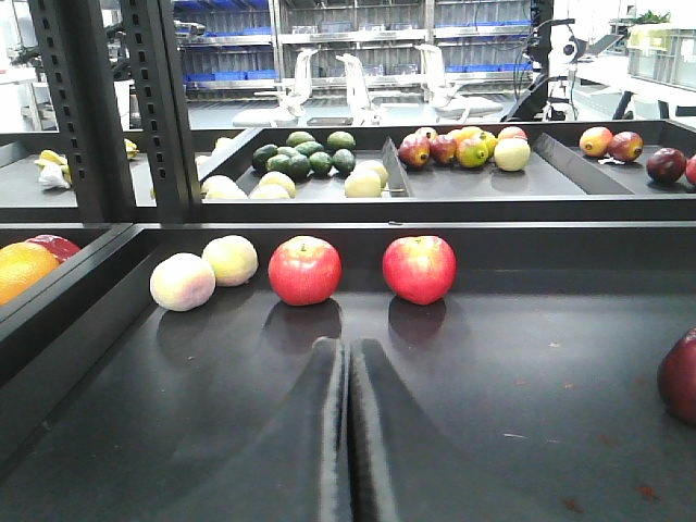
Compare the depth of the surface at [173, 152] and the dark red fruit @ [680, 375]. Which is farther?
surface at [173, 152]
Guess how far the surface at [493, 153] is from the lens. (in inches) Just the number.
54.5
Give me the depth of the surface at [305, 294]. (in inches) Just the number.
27.7
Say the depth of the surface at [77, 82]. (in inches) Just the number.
32.1
